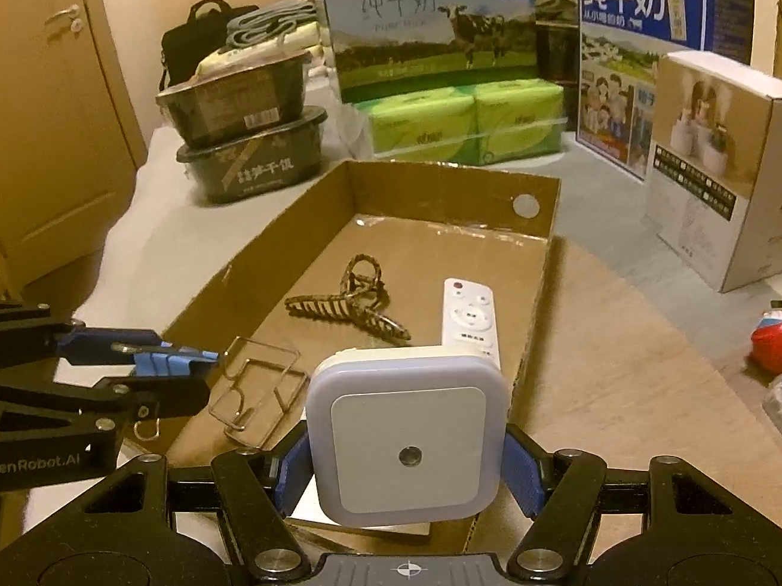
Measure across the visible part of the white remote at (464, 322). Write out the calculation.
Physical size ≈ 3.6 cm
Endpoints: (442, 322), (495, 322)
Size in the image = 495 − 442 = 53 px
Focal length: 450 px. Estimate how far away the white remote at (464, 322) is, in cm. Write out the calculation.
Distance = focal length × physical size ÷ size in the image = 450 × 3.6 ÷ 53 = 30.6 cm
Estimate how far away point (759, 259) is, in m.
0.31
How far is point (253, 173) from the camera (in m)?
0.52
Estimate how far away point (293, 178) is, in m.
0.55
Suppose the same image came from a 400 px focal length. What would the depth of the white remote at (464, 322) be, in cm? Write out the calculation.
Distance = focal length × physical size ÷ size in the image = 400 × 3.6 ÷ 53 = 27.2 cm
